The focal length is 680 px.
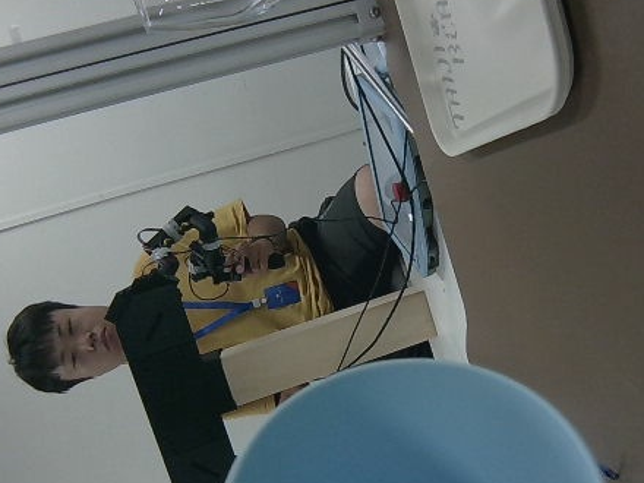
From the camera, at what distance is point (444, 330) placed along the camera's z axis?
120.3 cm

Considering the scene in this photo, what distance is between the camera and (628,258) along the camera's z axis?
1.112ft

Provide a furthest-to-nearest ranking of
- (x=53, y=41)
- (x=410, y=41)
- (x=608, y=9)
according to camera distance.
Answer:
1. (x=53, y=41)
2. (x=410, y=41)
3. (x=608, y=9)

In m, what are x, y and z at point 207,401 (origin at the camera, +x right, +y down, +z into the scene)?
(-0.205, 0.287, 1.219)

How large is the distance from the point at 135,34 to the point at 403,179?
0.497 m

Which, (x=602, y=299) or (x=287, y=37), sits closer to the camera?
(x=602, y=299)

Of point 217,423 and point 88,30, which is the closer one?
point 88,30

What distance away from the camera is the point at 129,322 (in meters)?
1.203

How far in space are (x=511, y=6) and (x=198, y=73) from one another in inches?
12.37

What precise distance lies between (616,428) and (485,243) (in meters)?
0.185

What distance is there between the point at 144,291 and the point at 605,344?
37.34 inches

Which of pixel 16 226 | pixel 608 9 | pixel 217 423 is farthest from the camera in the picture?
pixel 16 226

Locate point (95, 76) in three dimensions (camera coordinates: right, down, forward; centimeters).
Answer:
(-18.9, -13.7, 59.8)

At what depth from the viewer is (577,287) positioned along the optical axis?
0.404 m

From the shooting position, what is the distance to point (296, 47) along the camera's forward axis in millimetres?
618

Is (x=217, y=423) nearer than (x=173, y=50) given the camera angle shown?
No

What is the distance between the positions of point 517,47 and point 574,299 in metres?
0.155

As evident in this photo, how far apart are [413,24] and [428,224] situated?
20.88 inches

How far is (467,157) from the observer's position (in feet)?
1.727

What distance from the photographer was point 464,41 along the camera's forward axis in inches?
18.07

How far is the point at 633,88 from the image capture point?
0.974 ft

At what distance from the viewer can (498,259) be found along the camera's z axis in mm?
523

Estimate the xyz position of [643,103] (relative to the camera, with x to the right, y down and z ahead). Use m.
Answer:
(0.140, -0.061, 0.292)
